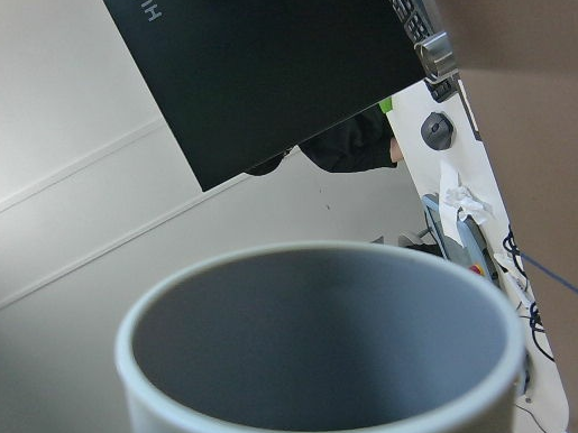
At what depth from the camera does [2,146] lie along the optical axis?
2431 mm

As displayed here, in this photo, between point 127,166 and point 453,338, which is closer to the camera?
point 453,338

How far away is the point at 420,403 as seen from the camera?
143 millimetres

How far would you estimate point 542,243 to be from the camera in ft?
2.206

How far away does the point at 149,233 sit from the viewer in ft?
8.617

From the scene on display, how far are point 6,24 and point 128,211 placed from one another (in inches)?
39.88

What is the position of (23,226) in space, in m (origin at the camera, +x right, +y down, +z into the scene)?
(-1.315, 0.047, 2.533)

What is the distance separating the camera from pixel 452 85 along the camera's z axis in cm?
88.6

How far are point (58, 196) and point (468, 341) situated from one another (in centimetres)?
266.7

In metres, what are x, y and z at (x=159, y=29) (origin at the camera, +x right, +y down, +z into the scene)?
(-0.161, -0.233, 0.639)

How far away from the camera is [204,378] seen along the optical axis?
0.134 meters

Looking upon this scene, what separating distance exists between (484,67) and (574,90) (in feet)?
0.450

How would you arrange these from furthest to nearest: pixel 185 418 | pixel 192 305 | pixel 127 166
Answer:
pixel 127 166, pixel 192 305, pixel 185 418

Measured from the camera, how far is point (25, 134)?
7.976ft

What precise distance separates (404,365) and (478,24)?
0.497m

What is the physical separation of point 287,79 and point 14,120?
2.210m

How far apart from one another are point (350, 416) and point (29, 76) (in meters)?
2.634

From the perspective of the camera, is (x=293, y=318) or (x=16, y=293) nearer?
(x=293, y=318)

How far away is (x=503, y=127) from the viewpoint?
611 millimetres

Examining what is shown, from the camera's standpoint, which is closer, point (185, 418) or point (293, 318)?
point (185, 418)

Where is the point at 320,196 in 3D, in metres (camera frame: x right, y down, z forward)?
(0.163, -0.102, 2.704)

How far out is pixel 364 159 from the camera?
5.721 feet

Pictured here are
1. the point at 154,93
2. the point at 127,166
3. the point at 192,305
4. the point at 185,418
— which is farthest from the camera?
the point at 127,166
